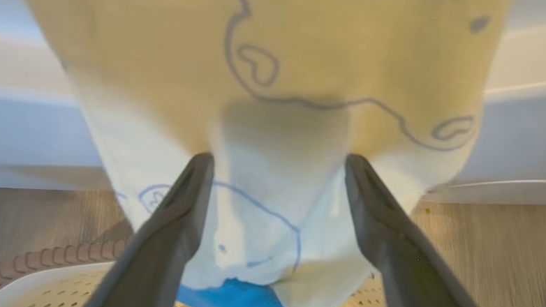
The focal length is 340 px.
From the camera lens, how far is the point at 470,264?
0.321 metres

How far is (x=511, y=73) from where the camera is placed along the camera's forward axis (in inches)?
3.69

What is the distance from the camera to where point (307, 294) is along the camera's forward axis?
0.136 meters

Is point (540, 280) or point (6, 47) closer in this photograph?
point (6, 47)

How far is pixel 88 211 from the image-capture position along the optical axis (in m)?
0.344

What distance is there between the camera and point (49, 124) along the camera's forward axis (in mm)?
140

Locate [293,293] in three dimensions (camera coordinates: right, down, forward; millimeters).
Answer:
(8, 55, 140)

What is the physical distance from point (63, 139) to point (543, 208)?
1.338ft

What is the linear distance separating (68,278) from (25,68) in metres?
0.153

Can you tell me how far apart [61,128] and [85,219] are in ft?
0.761

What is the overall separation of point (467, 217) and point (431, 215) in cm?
3.5

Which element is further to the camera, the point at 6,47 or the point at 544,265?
the point at 544,265

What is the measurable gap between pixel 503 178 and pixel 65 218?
1.208 feet

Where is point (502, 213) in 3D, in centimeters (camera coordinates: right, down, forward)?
(22.4, 5.9, 33.3)

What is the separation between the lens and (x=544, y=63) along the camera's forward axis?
0.285ft

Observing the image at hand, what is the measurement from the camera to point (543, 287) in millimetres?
316

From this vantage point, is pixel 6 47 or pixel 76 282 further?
pixel 76 282

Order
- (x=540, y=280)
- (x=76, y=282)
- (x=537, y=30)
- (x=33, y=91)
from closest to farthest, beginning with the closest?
(x=537, y=30) → (x=33, y=91) → (x=76, y=282) → (x=540, y=280)

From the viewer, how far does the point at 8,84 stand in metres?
0.108

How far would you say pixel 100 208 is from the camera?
0.345m

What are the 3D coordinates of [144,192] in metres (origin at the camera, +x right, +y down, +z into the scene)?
(-0.046, 0.014, 0.125)

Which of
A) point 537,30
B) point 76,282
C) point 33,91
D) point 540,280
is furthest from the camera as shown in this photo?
point 540,280
